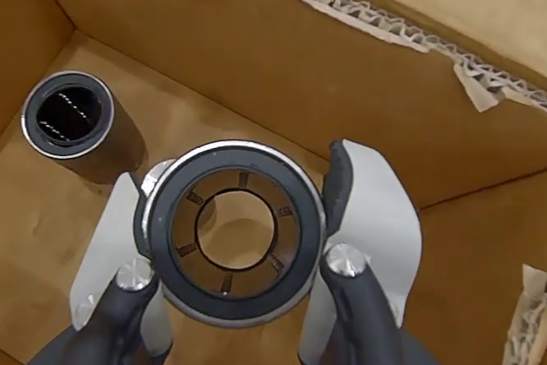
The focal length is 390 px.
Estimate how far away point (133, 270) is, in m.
0.092
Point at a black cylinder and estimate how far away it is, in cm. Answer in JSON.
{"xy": [75, 120], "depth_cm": 23.2}
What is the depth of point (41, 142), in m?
0.204
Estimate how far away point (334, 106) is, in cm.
19.9
